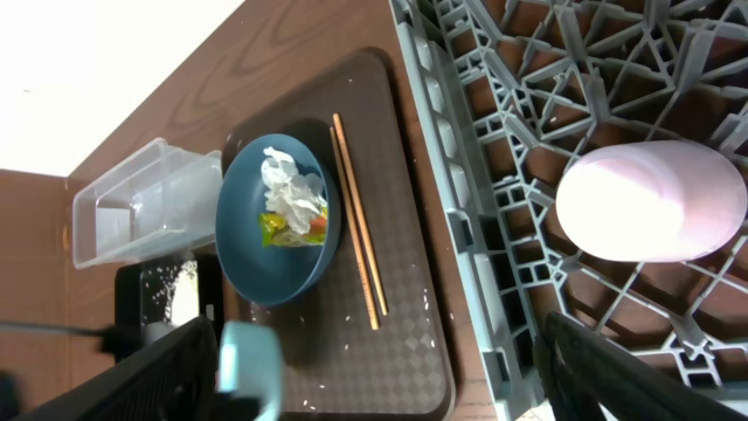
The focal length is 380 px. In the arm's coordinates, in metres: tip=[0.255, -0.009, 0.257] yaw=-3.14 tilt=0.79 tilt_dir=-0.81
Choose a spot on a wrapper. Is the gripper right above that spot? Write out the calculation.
Wrapper: at (292, 225)
Where the gripper would land: (551, 282)
Error right in the picture ≈ -0.261 m
Error up in the picture ≈ 0.052 m
Picture right, in the arm's axes = (cos(yaw), sin(yaw)) = (cos(-3.14), sin(-3.14)) = (-1.000, -0.002)
Picture up, in the arm's axes = (-sin(yaw), cos(yaw)) = (0.002, -1.000)
Move = error right × picture right + error up × picture up = -0.261 × (-1.000, -0.002) + 0.052 × (0.002, -1.000) = (0.261, -0.051) m
Goal = tip + move = (0.255, -0.009) + (0.261, -0.051) = (0.516, -0.060) m
Length of the move = √(0.261² + (-0.051)²) = 0.266 m
Lined up (within 0.02 m)? 0.266 ≥ 0.02, so no
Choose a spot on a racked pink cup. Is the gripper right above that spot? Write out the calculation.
Racked pink cup: at (652, 201)
Where the gripper would land: (551, 282)
Error right in the picture ≈ 0.064 m
Error up in the picture ≈ 0.047 m
Picture right, in the arm's axes = (cos(yaw), sin(yaw)) = (cos(-3.14), sin(-3.14)) = (-1.000, -0.002)
Picture up, in the arm's axes = (-sin(yaw), cos(yaw)) = (0.002, -1.000)
Move = error right × picture right + error up × picture up = 0.064 × (-1.000, -0.002) + 0.047 × (0.002, -1.000) = (-0.064, -0.047) m
Goal = tip + move = (0.255, -0.009) + (-0.064, -0.047) = (0.191, -0.056) m
Length of the move = √((-0.064)² + (-0.047)²) = 0.079 m
Lined up (within 0.02 m)? 0.079 ≥ 0.02, so no
